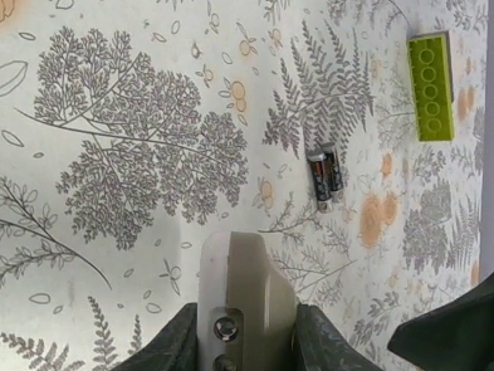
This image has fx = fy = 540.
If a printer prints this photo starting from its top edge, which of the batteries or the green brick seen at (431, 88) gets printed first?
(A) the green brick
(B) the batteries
(A) the green brick
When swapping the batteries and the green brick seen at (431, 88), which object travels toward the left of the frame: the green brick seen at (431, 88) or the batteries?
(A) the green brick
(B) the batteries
(A) the green brick
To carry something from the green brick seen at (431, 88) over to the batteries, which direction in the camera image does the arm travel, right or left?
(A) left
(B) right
(A) left
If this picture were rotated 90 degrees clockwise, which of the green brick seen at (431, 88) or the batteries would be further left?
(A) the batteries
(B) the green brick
(A) the batteries
